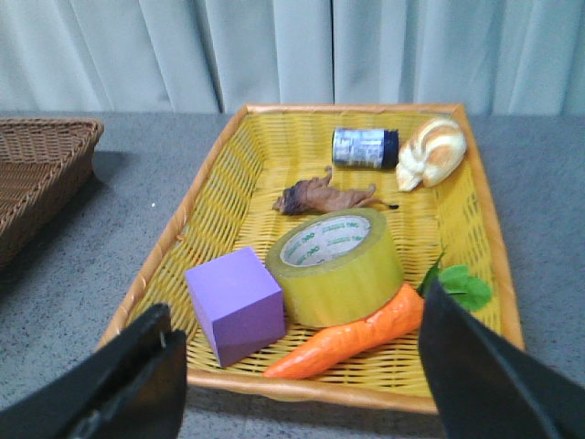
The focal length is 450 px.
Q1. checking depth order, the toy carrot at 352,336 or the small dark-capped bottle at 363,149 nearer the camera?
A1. The toy carrot

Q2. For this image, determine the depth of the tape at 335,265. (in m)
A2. Around 0.335 m

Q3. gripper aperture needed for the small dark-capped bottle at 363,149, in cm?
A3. Around 4.8 cm

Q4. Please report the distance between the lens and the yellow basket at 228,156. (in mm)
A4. Around 528 mm

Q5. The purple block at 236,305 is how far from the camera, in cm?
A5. Around 32.2 cm

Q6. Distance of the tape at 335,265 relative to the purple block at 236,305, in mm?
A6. Around 78 mm

